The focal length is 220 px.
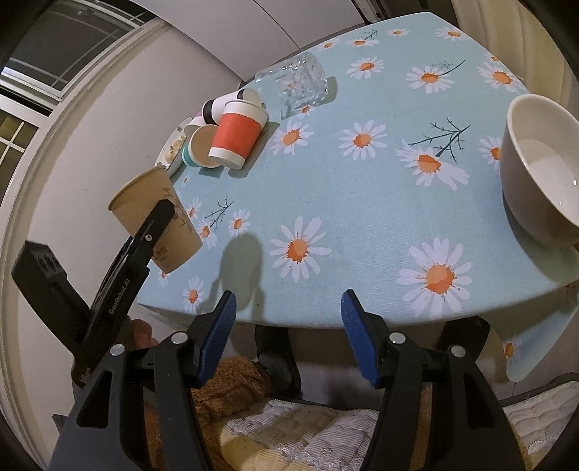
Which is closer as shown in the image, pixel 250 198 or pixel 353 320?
pixel 353 320

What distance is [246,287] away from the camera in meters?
0.245

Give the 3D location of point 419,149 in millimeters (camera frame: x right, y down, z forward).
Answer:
(124, -85, 167)

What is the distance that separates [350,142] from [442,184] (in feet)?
0.358

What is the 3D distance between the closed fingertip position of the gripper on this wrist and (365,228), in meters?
0.098

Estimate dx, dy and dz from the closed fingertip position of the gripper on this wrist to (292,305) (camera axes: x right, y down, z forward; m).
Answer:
(0.004, 0.024, 0.075)

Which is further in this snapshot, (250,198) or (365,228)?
(250,198)

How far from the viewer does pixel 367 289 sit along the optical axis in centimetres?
16.7

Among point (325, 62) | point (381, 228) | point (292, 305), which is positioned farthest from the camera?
point (325, 62)

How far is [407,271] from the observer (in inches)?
5.97

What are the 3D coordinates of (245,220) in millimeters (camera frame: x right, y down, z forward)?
(-53, -26, 279)

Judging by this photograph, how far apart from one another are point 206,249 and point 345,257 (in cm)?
21.1

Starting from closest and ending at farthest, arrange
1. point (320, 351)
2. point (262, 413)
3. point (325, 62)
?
point (325, 62) → point (262, 413) → point (320, 351)

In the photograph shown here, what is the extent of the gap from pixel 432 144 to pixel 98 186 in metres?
0.943

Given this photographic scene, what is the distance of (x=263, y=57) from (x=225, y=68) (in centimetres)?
30.5

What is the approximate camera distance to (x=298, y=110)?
0.287m

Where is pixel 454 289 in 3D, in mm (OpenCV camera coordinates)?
(122, 35, 125)

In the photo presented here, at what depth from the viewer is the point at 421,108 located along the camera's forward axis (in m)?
0.172

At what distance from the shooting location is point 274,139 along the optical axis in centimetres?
29.6

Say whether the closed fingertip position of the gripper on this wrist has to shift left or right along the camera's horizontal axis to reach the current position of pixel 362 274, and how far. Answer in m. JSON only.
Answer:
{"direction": "right", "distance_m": 0.061}

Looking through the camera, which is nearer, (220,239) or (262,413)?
(220,239)

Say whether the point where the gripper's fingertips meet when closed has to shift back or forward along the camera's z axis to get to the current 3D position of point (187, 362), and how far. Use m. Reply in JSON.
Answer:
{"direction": "back", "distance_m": 0.062}

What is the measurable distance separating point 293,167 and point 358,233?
12.0cm

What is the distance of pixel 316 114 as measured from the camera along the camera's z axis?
0.853 ft

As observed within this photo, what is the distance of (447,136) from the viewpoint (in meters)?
0.151

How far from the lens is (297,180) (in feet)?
0.807

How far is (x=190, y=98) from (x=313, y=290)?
130.3 cm
